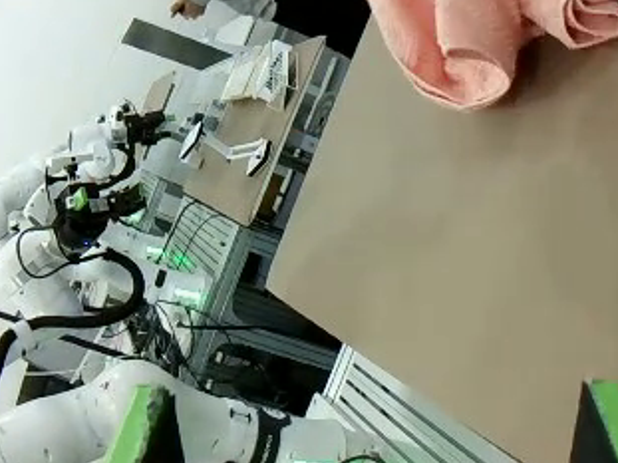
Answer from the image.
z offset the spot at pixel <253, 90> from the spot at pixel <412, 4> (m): 1.676
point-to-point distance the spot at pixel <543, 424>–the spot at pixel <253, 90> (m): 2.047
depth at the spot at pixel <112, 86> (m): 3.871
